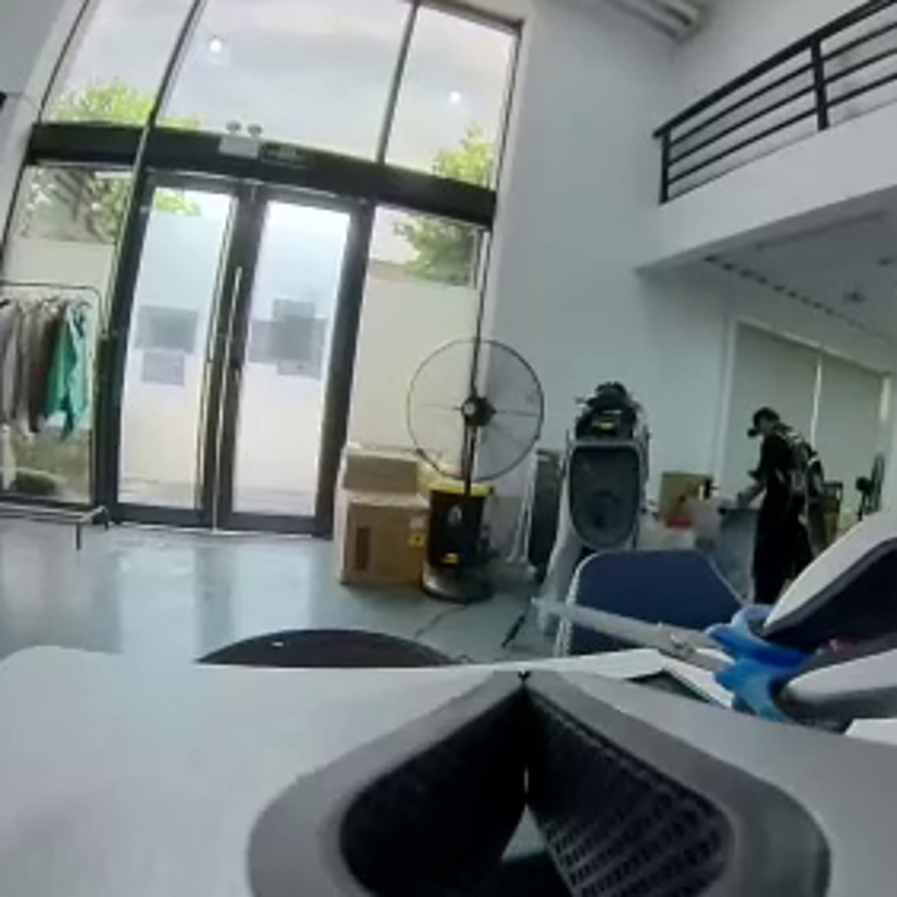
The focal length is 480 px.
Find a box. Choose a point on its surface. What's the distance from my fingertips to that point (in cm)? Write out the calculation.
Where the fingertips would meet: at (551, 653), depth ≈ 11.0 cm
Box: at (380, 529), depth ≈ 275.7 cm
Forward = object depth − fingertip depth = 275.7 − 11.0 = 264.7 cm
Right of the fingertips ≈ -83.1 cm
Down from the fingertips ≈ 52.4 cm
Total distance = √(forward² + right² + down²) = √(264.7² + (-83.1)² + 52.4²) = 282.3 cm
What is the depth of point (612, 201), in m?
4.01
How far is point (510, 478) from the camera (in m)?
3.61
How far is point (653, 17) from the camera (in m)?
3.74
